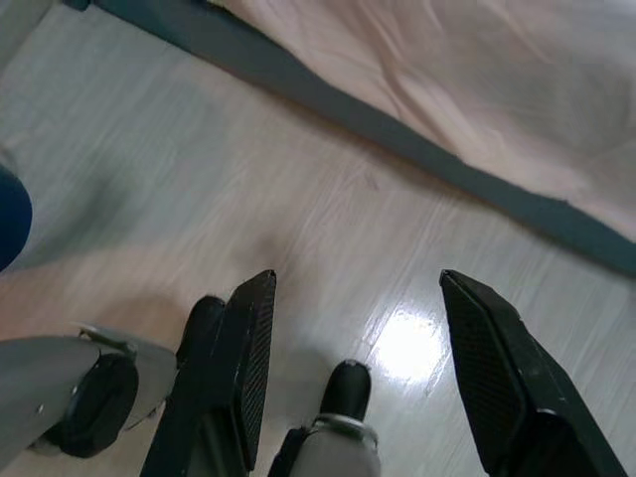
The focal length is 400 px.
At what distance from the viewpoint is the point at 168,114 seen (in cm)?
73.8

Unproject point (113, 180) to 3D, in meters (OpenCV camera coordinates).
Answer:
(-0.373, -0.100, 0.724)

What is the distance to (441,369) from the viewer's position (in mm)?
633

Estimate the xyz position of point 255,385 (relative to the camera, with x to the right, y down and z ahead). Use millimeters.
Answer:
(-13, 31, 83)

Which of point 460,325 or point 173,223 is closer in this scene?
point 460,325

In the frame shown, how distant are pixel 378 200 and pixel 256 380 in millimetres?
613

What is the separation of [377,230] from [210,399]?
0.615 m

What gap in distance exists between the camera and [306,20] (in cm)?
40.7

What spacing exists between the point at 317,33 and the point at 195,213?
39.7 centimetres

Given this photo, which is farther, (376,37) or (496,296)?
(376,37)

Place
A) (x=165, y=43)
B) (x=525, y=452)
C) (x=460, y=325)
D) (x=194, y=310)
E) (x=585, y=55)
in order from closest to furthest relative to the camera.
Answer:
(x=525, y=452), (x=460, y=325), (x=585, y=55), (x=194, y=310), (x=165, y=43)

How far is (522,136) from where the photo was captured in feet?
1.270

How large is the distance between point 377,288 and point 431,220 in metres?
0.145

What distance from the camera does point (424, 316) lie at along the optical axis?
648 millimetres

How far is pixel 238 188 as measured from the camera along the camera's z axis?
0.705m

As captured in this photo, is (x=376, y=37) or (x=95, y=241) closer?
(x=376, y=37)

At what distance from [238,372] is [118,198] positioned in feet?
2.418

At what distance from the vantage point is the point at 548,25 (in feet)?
0.896

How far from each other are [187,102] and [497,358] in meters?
0.766

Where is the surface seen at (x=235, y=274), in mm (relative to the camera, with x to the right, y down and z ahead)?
(-142, 64, 668)

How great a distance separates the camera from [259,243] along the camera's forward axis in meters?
0.674

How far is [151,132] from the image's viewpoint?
734 millimetres

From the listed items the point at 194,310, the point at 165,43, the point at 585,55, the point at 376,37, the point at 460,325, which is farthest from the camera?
the point at 165,43
